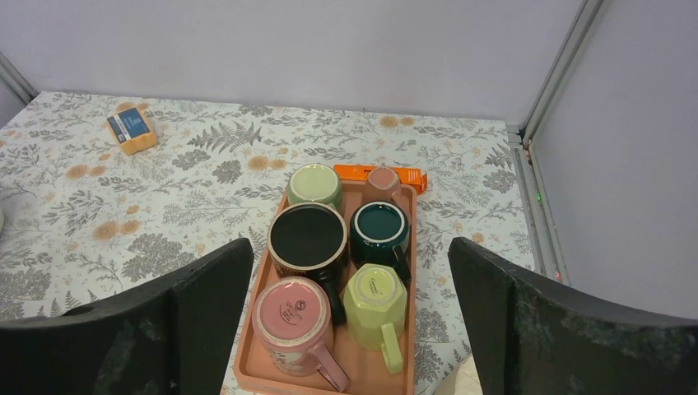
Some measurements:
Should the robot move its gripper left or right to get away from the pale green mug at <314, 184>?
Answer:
right
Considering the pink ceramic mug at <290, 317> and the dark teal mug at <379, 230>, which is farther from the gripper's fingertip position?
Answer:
the dark teal mug
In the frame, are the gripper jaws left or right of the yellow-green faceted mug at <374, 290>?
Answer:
left
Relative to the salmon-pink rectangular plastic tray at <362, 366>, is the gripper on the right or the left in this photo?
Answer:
left
